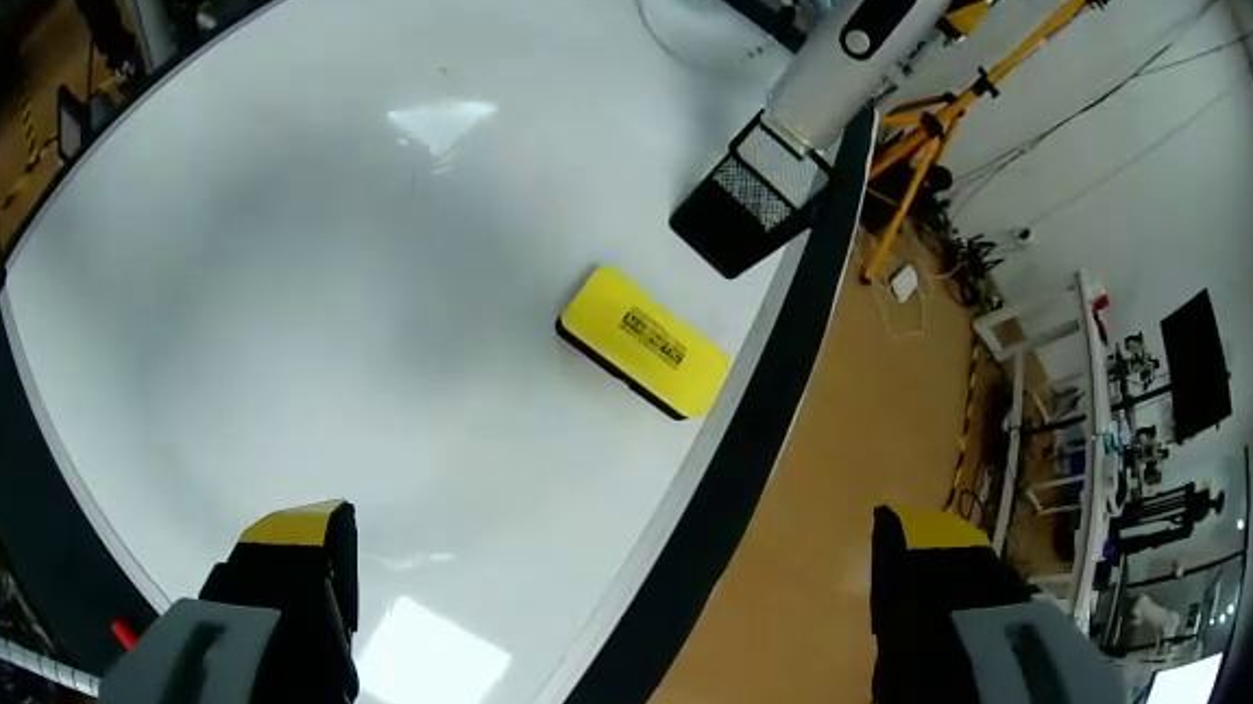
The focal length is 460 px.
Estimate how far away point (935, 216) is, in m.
1.982
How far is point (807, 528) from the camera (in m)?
1.188
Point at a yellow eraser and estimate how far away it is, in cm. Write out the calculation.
Pixel: (650, 347)
Edges: (578, 295), (715, 398)
Span in the image = sqrt((715 - 578)**2 + (398 - 295)**2) = 171 px
Actual span ~ 10.9 cm
Distance from the camera = focal length * actual span / span in the image = 460 * 10.9 / 171 = 29.3 cm
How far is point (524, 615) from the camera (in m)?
0.222
